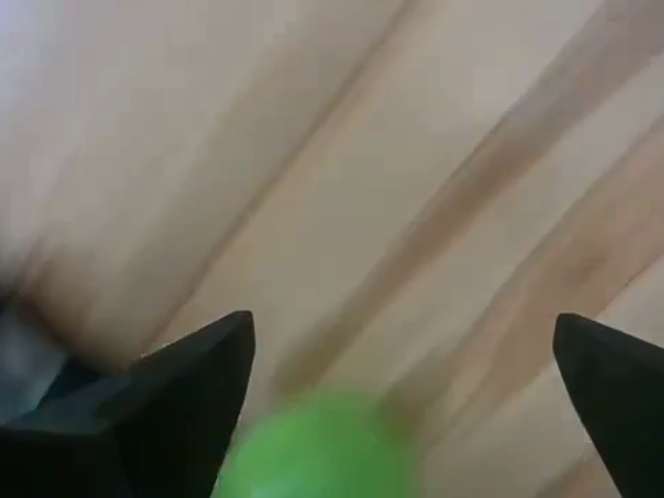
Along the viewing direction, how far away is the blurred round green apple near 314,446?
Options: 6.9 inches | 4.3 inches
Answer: 6.9 inches
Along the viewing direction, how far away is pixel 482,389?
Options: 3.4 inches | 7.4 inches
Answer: 7.4 inches
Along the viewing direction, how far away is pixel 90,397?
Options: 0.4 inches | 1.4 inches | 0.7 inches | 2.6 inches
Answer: 2.6 inches
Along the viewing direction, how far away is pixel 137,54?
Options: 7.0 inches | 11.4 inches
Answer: 7.0 inches
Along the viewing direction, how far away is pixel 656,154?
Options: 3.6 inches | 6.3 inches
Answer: 6.3 inches
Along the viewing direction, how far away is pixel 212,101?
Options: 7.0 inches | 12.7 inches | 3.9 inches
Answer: 7.0 inches
